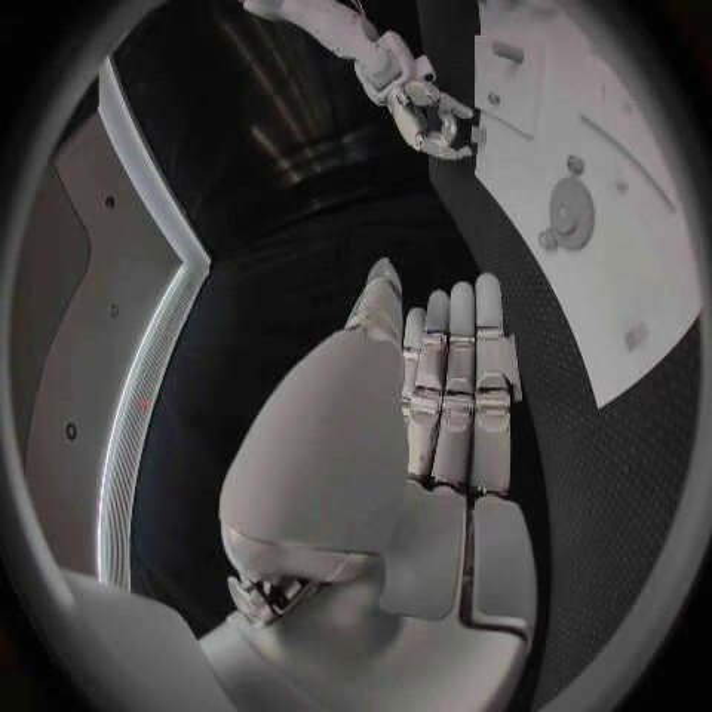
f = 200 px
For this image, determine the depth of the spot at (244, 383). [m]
approx. 0.877 metres

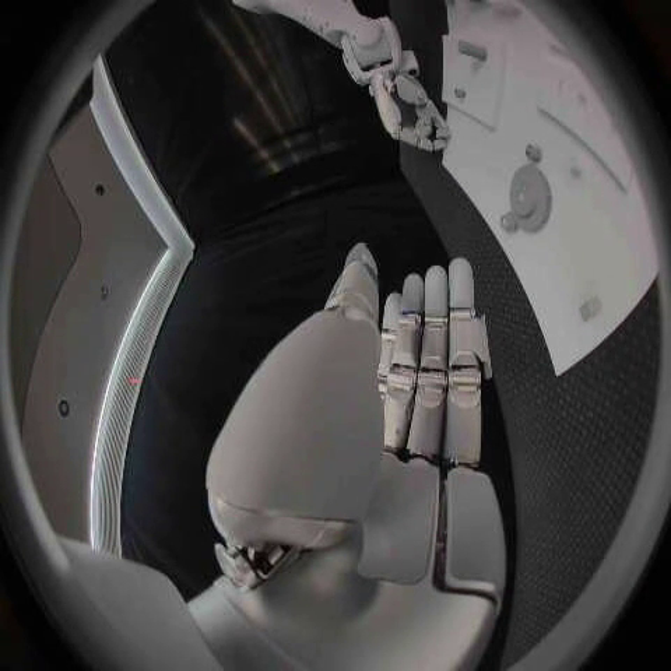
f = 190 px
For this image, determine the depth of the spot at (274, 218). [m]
approx. 1.388 metres

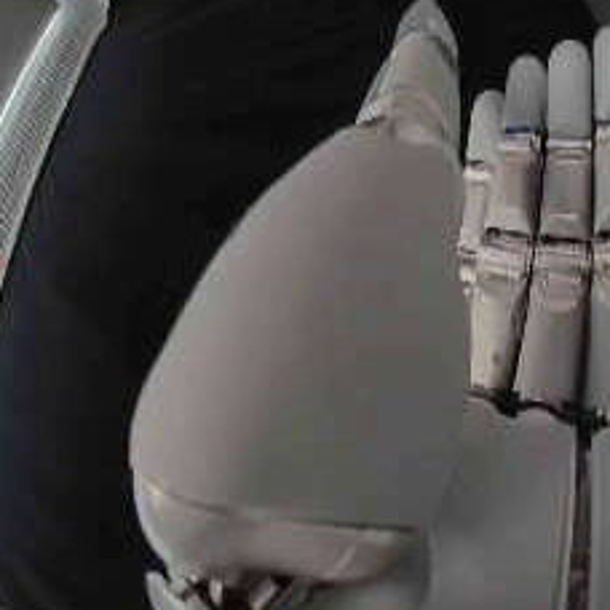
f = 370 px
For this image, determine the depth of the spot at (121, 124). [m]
approx. 1.205 metres

